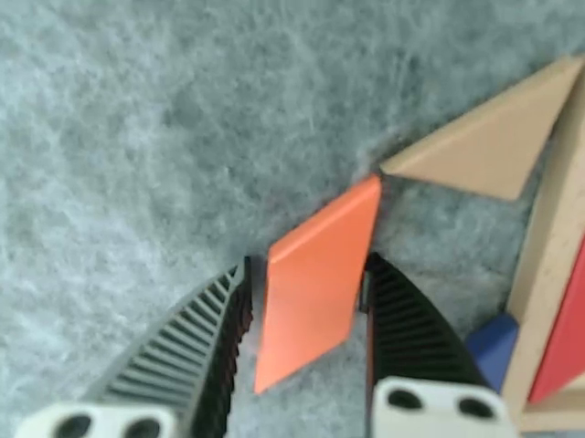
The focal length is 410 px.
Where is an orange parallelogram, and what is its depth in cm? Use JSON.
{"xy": [320, 246], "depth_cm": 9.7}
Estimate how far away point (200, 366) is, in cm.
8.3
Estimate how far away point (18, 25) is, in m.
0.084
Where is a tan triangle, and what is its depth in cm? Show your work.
Location: (475, 151)
Endpoints: (479, 106), (524, 183)
Apparent span = sqrt((524 - 479)^2 + (183 - 106)^2) = 89 px
Physical span ≈ 2.1 cm
Depth = focal length * physical span / apparent span = 410 * 2.1 / 89 = 9.7 cm
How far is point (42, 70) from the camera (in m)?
0.088
